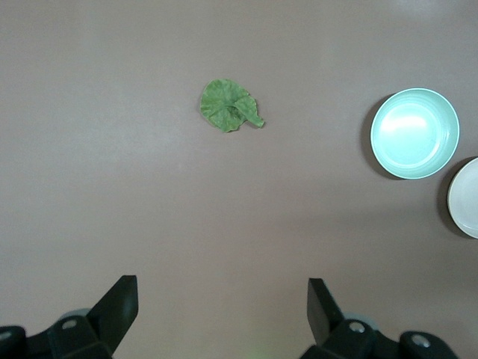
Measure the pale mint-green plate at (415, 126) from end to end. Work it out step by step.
Real size: about 19.8 cm
Opposite edges: (415, 88), (415, 178)
Apparent size = 178 - 88 = 90 px
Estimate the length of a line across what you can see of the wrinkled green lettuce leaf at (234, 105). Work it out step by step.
Real size: about 10.3 cm
Opposite edges: (214, 126), (247, 93)
Apparent size = sqrt((247 - 214)^2 + (126 - 93)^2) = 47 px
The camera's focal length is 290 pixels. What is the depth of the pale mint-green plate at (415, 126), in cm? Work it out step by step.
Distance from the camera = focal length * real size / apparent size = 290 * 19.8 / 90 = 63.8 cm
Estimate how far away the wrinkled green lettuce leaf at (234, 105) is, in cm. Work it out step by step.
Distance from the camera = focal length * real size / apparent size = 290 * 10.3 / 47 = 63.6 cm
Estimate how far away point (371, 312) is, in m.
0.700
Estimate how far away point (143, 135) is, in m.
0.650
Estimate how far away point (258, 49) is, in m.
0.637
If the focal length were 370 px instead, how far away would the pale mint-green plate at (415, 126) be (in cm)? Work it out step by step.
Distance from the camera = focal length * real size / apparent size = 370 * 19.8 / 90 = 81.4 cm
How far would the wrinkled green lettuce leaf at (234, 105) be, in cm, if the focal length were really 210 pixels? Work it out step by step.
Distance from the camera = focal length * real size / apparent size = 210 * 10.3 / 47 = 46.0 cm
